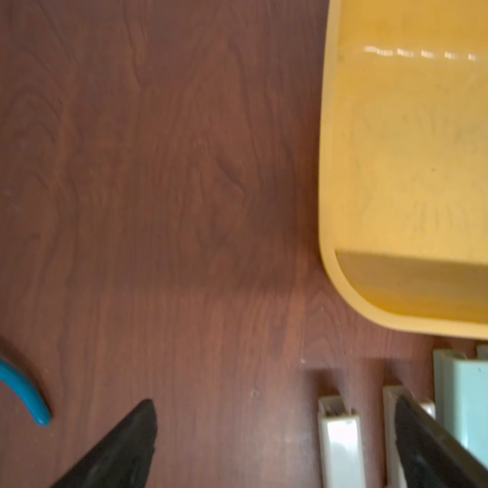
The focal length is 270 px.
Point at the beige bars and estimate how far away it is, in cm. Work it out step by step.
Location: (340, 427)
Edges: (319, 444), (361, 441)
Size in pixels = √((361 − 319)² + (444 − 441)²) = 42 px
Physical size ≈ 2.7 cm
Distance from the camera = focal length × physical size ÷ size in pixels = 270 × 2.7 ÷ 42 = 17.4 cm
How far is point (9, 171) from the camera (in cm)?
23.3
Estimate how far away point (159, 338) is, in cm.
21.8
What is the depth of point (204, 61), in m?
0.25
